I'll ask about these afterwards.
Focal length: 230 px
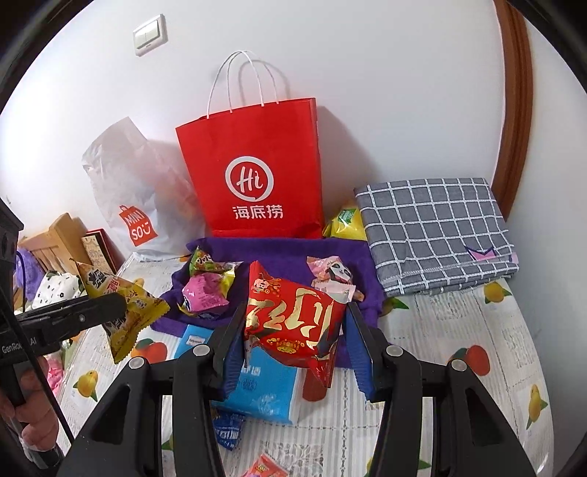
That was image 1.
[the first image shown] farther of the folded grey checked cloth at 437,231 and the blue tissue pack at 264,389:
the folded grey checked cloth
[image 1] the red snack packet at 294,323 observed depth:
0.095 metres
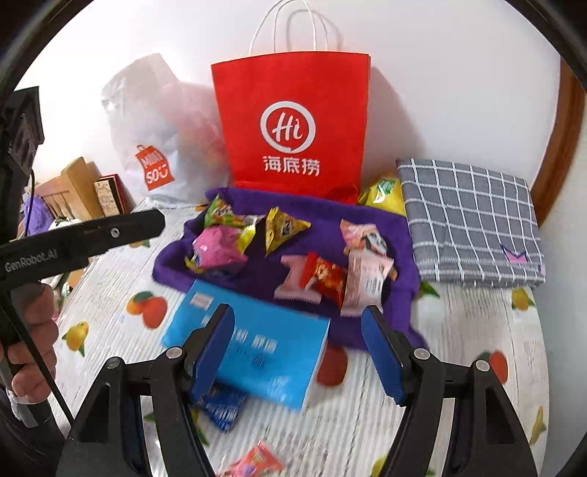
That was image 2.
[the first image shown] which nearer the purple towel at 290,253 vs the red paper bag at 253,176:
the red paper bag
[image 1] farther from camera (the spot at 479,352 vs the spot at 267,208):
the spot at 267,208
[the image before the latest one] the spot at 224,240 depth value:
0.434 metres
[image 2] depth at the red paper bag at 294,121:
0.283 metres
